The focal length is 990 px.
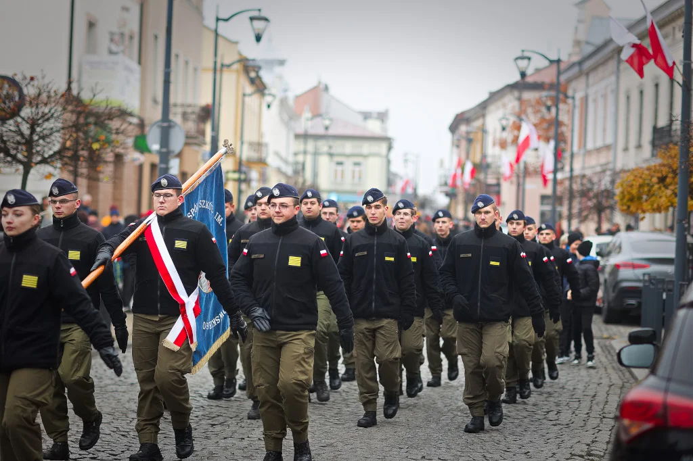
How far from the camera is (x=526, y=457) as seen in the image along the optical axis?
775 centimetres

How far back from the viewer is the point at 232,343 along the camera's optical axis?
34.2 feet

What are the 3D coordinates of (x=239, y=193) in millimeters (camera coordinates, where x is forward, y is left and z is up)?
(40875, 4441, 1527)

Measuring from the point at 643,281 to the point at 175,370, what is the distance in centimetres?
988

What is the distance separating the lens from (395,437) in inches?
333

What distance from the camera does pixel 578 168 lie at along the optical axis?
47.6m

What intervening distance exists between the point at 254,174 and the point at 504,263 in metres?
42.5

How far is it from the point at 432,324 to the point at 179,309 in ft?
16.4

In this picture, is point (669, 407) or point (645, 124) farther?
point (645, 124)

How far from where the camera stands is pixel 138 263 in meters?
7.59

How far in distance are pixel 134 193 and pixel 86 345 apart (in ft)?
80.4

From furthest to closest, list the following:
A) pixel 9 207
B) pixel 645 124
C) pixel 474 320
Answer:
pixel 645 124, pixel 474 320, pixel 9 207

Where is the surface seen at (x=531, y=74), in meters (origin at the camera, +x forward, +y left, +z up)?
(73.69, -13.82, 11.64)

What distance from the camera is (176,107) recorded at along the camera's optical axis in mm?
36906

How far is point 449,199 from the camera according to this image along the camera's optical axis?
77062 millimetres

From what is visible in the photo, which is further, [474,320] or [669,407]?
[474,320]

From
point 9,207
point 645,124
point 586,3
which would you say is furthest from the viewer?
point 586,3

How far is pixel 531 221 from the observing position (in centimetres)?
1176

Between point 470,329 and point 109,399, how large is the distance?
12.2 feet

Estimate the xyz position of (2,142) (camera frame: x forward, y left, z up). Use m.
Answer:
(14.56, 5.08, 1.30)

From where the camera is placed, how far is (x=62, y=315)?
7.55m

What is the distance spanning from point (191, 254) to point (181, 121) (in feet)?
97.6

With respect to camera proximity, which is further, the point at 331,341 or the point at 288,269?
the point at 331,341
